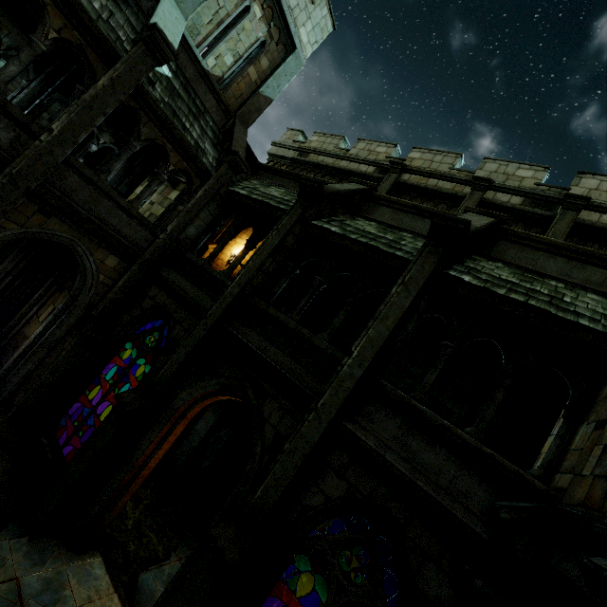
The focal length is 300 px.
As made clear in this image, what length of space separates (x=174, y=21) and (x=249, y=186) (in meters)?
4.27

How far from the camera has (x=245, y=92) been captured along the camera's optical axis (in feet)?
34.0

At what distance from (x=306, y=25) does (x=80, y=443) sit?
51.3 ft

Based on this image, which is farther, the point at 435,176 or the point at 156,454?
the point at 435,176

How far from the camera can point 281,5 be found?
32.1 ft

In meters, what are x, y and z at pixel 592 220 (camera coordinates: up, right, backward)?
(2.55, 8.87, -9.32)

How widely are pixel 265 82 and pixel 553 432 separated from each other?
12.5 metres

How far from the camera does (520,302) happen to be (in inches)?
216

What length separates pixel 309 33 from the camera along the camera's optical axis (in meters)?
10.9

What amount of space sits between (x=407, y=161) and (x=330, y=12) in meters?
6.10

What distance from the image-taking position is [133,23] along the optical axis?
704 centimetres

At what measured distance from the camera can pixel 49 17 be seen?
19.0 ft

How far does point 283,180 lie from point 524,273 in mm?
8153

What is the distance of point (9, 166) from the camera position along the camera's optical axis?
5.99m

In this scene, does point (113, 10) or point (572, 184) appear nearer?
point (113, 10)

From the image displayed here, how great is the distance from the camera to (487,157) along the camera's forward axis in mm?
11727

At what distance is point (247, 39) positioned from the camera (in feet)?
31.8

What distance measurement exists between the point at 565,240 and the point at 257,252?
9.57m

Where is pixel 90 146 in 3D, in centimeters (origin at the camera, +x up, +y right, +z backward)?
(595, -807, -1151)

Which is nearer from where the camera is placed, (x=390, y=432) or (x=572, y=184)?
(x=390, y=432)

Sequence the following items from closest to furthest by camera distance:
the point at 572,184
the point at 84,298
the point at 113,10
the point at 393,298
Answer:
the point at 393,298 → the point at 113,10 → the point at 84,298 → the point at 572,184

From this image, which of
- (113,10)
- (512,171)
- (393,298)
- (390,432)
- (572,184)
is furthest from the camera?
(512,171)

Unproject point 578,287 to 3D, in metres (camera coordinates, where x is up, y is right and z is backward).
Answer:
(0.30, 5.29, -5.84)
